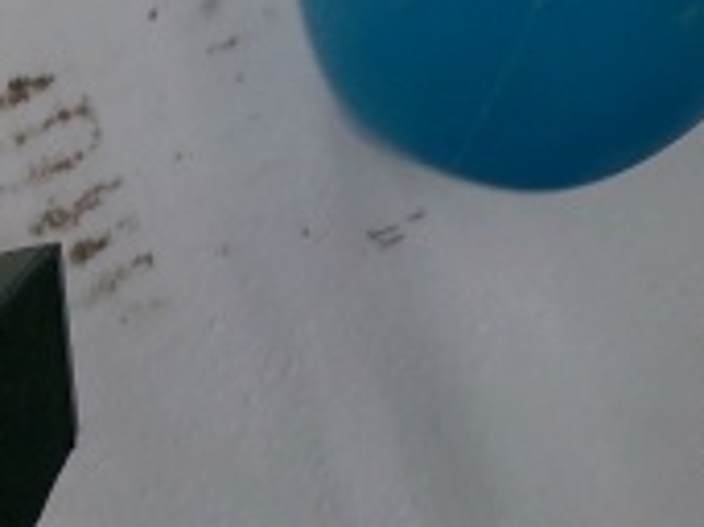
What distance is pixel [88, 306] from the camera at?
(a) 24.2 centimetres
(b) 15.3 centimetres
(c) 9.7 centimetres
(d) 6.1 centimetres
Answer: a
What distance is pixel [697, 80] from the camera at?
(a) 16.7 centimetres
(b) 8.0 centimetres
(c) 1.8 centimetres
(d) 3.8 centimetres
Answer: b
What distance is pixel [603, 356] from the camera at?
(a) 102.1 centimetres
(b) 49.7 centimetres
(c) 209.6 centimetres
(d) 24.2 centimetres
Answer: d
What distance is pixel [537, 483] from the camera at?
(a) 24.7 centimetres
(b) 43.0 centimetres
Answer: a
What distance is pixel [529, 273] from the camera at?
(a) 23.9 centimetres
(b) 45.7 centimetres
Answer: a
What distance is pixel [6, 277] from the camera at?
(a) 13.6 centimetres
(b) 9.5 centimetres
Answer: b
